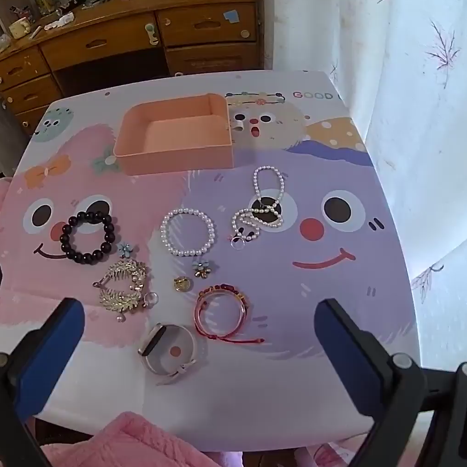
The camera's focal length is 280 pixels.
the shallow peach tray width estimate ... 187 mm
